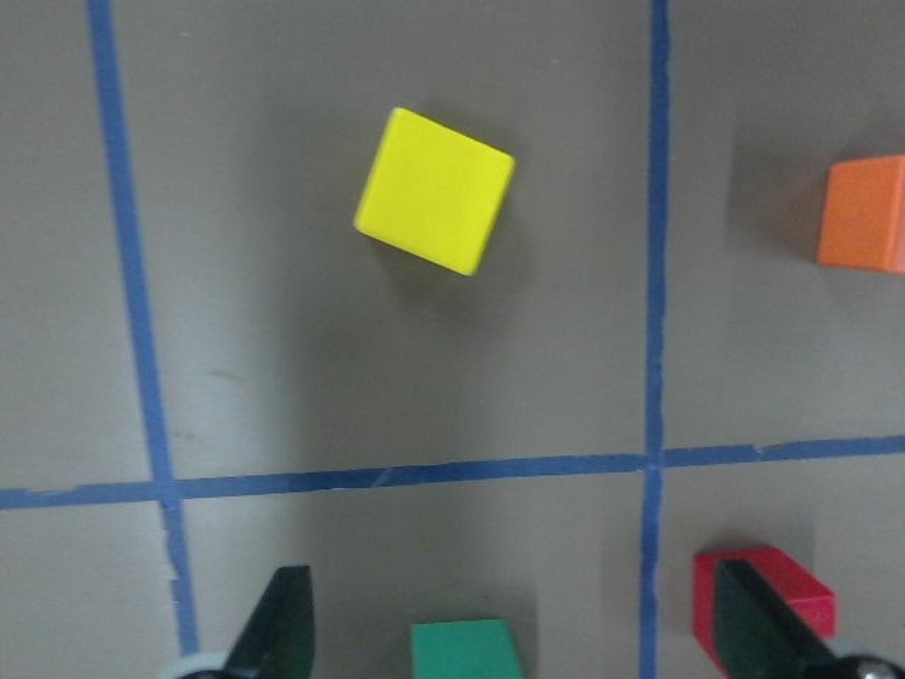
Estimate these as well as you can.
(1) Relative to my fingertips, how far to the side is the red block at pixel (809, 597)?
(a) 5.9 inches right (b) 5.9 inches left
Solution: a
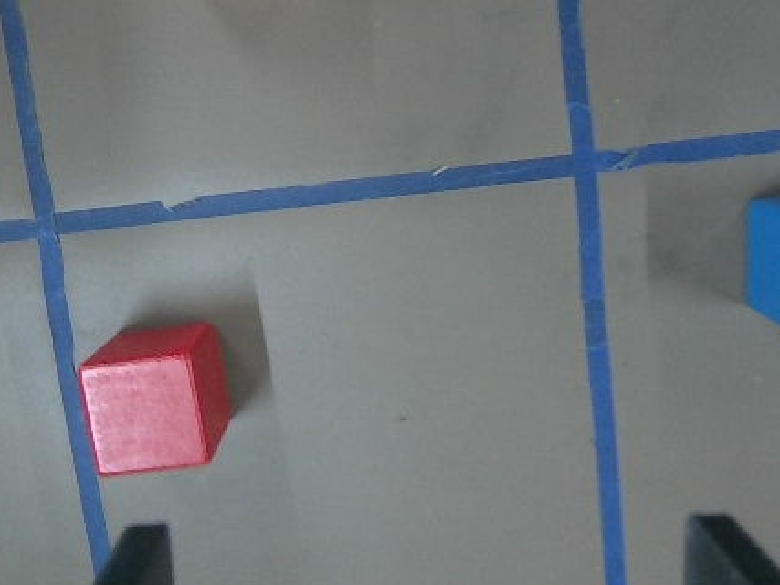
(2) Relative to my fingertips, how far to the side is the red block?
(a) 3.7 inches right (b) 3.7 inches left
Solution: b
